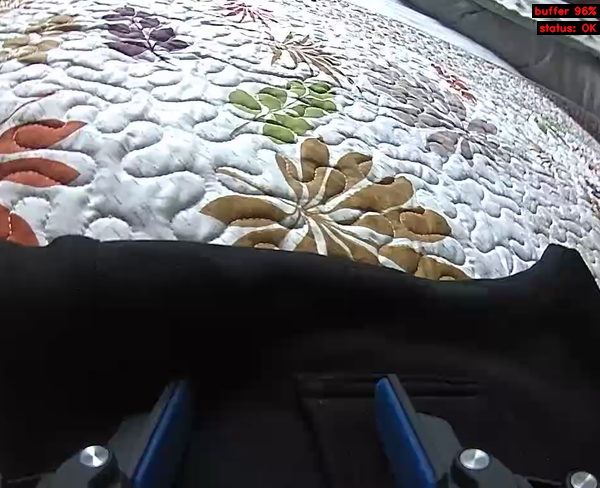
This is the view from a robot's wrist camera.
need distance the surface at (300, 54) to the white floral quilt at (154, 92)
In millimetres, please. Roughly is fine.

160 mm

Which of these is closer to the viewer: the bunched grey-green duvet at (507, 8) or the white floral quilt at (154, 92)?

the white floral quilt

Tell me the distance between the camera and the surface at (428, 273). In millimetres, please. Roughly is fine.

205 mm

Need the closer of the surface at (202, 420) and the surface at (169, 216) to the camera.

the surface at (202, 420)

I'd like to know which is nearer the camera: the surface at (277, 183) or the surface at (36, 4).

the surface at (277, 183)

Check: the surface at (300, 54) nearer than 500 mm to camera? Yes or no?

yes

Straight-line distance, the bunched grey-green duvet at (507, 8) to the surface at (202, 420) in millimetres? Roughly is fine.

1034 mm

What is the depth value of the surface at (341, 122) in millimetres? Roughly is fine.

267 mm

